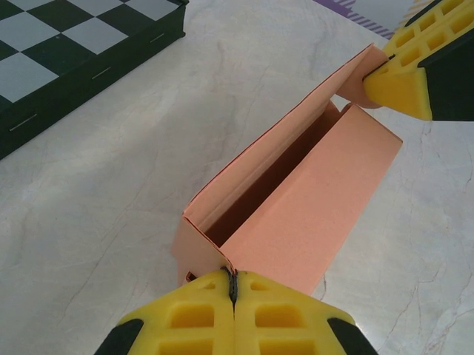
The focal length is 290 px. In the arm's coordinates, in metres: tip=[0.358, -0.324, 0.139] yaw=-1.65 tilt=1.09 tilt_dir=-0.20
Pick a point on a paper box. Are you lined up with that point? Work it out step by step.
Paper box: pixel (277, 214)
Going straight down, the gripper lands at: (193, 337)
Error right in the image ≈ 0.022 m
Error up in the image ≈ 0.037 m
Image right, in the arm's axes = (cos(yaw), sin(yaw)) = (cos(-1.65), sin(-1.65)) = (-0.079, -0.997)
Image up, in the arm's axes = (-sin(yaw), cos(yaw)) = (0.997, -0.079)
Move = error right × image right + error up × image up = 0.022 × (-0.079, -0.997) + 0.037 × (0.997, -0.079) = (0.035, -0.025) m
Goal = tip + move = (0.358, -0.324) + (0.035, -0.025) = (0.393, -0.349) m
Length of the move = √(0.035² + (-0.025)²) = 0.043 m
Lined up (within 0.02 m)? 0.043 ≥ 0.02, so no
